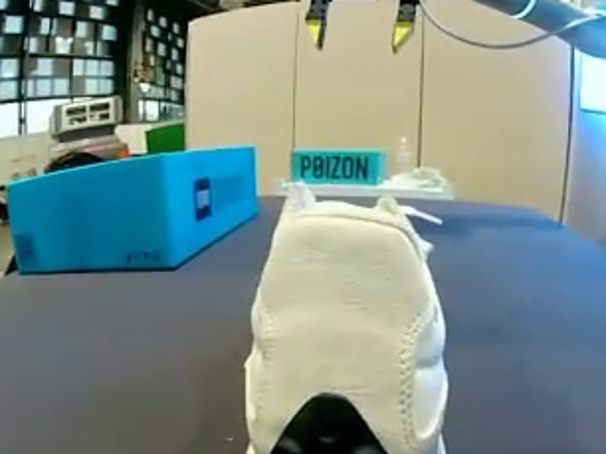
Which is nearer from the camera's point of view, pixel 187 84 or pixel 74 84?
pixel 187 84

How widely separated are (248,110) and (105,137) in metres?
1.720

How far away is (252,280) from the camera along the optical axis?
44.7 centimetres

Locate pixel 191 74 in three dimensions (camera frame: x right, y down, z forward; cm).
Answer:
(-81.2, -111.4, 279.8)

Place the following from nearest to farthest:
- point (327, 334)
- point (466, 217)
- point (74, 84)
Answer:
point (327, 334), point (466, 217), point (74, 84)

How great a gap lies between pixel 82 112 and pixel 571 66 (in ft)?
12.148

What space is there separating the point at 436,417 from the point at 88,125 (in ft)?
13.194

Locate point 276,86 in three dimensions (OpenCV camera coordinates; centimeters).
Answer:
(-19.1, -90.5, 257.9)

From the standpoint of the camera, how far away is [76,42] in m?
5.659

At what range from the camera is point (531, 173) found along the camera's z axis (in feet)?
6.529

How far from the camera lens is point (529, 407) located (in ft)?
0.658

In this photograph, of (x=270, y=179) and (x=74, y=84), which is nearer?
(x=270, y=179)

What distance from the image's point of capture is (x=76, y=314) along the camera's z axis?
1.238 feet

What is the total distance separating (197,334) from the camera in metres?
0.322

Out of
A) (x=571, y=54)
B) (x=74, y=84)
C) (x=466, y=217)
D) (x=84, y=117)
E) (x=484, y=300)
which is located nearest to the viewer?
(x=484, y=300)

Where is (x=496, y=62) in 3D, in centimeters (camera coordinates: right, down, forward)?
(96.7, -94.0, 196.8)

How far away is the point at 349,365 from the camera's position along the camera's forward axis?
3.98 inches

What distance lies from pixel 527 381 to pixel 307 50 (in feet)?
8.316

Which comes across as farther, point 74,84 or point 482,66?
point 74,84

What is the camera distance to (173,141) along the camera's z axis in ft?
15.376

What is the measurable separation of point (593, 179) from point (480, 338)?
2124 mm

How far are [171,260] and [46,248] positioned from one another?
8.48 inches

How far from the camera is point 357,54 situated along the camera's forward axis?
7.616 feet
